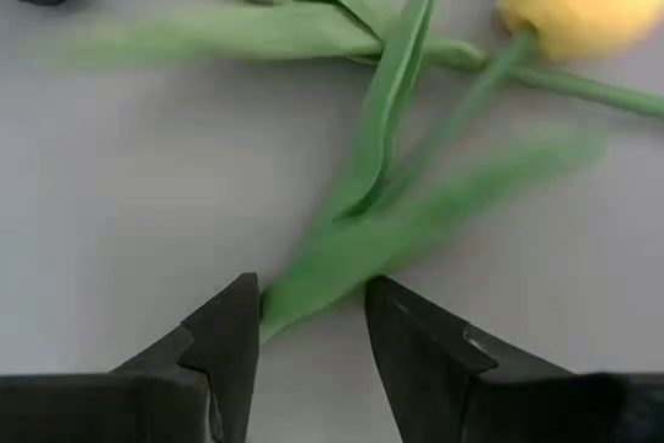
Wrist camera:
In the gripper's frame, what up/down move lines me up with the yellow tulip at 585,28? 6.7 centimeters up.
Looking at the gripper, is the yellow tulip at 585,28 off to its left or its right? Right.
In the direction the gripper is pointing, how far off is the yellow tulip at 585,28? 0.8 centimeters.
